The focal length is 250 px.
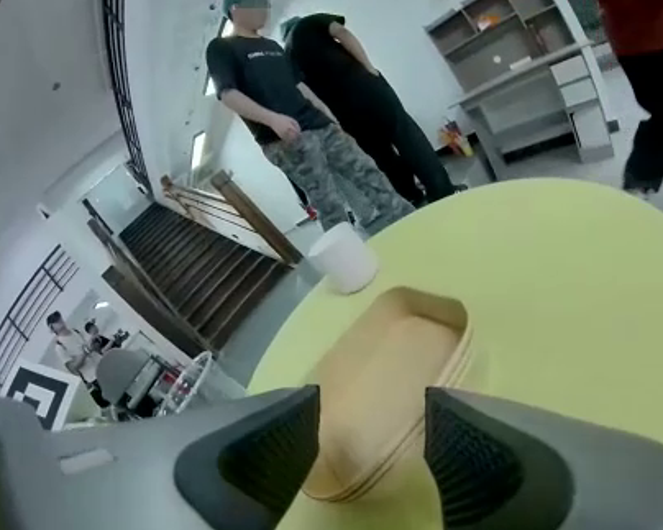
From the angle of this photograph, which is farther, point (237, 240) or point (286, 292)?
point (237, 240)

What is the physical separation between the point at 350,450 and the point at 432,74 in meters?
2.25

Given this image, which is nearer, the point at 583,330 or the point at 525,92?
the point at 583,330

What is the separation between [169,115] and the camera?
2.67 m

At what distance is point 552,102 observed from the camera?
1.07 meters

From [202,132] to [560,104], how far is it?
4.25m

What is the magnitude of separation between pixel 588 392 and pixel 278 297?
7.709ft

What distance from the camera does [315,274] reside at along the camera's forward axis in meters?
2.14

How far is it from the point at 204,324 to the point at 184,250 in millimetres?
1577

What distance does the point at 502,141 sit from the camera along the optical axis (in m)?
1.51

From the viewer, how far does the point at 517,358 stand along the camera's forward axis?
0.432 ft

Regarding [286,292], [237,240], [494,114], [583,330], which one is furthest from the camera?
[237,240]

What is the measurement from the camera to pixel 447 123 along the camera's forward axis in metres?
1.72

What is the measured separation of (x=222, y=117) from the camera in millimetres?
3551

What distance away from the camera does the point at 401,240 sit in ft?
1.39

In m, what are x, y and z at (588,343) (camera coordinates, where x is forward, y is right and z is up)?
(0.100, 0.156, -0.050)

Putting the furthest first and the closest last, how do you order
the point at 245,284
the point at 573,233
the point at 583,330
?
1. the point at 245,284
2. the point at 573,233
3. the point at 583,330

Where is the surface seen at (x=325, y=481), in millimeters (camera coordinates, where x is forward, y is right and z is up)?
(150, -10, -160)

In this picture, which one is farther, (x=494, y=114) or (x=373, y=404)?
(x=494, y=114)

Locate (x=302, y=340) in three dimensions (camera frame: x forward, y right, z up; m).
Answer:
(0.396, -0.048, -0.122)

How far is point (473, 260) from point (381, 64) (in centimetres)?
224.4

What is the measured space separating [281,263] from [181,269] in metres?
1.55

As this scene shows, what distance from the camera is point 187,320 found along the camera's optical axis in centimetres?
260.1
